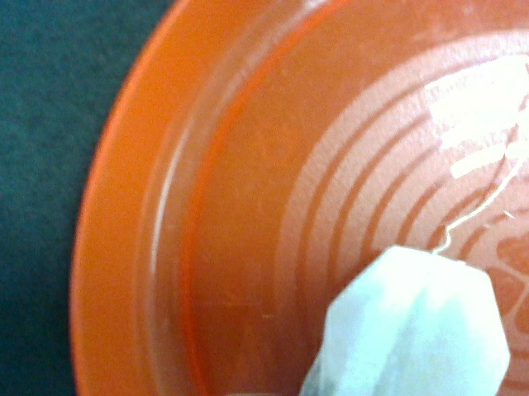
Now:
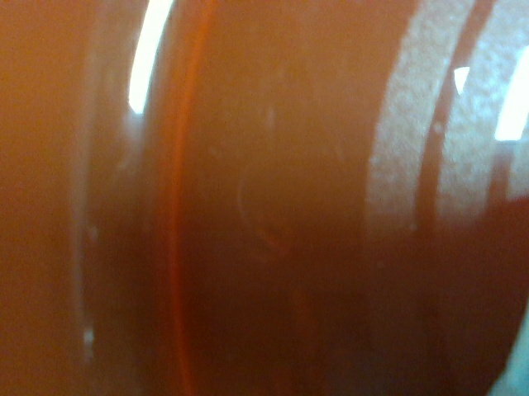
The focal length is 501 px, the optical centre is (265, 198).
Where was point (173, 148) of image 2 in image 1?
[185, 258]
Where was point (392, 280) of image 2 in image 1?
[288, 313]
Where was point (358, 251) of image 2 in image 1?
[272, 301]
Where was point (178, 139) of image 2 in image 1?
[187, 254]
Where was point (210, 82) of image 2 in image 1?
[200, 227]
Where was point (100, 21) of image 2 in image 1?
[151, 209]
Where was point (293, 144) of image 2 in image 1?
[239, 253]
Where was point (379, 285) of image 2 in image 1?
[282, 316]
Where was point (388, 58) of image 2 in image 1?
[280, 213]
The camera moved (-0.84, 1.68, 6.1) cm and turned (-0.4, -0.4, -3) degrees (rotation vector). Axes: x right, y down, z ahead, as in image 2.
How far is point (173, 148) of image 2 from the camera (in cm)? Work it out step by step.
Same point in image 1: (185, 258)
Lens distortion: small
Without the rotation = (185, 258) rotated by (0.4, 0.4, 3) degrees = (186, 250)
Disparity in y = 250 - 148 = 102 px
Pixels from centre = 250 - 198 = 52 px
Depth = (focal length · move down - pixels from centre · move ahead) / disparity = (501 · 1.68 - 52 · 6.1) / 102 = (841.68 - 317.2) / 102 = 524.48 / 102 = 5.1 cm
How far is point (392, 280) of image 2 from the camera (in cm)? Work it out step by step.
Same point in image 1: (288, 313)
Lens distortion: small
Without the rotation = (288, 313) rotated by (0.4, 0.4, 3) degrees = (286, 310)
Disparity in x = 286 - 392 = -106 px
Pixels from centre = 286 - 265 = 21 px
Depth = (focal length · move right - pixels from centre · move ahead) / disparity = (501 · (-0.84) - 21 · 6.1) / (-106) = (-420.84 - 128.1) / (-106) = -548.94 / (-106) = 5.2 cm
